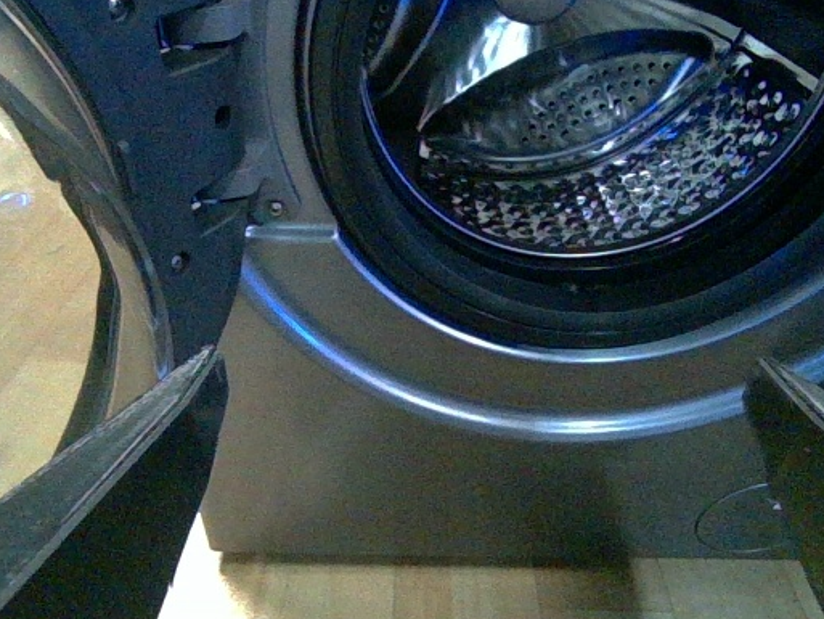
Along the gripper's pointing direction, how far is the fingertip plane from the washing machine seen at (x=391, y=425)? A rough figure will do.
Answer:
28cm.
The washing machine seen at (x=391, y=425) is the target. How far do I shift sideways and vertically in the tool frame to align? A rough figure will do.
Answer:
Left: 3cm, then down: 28cm.
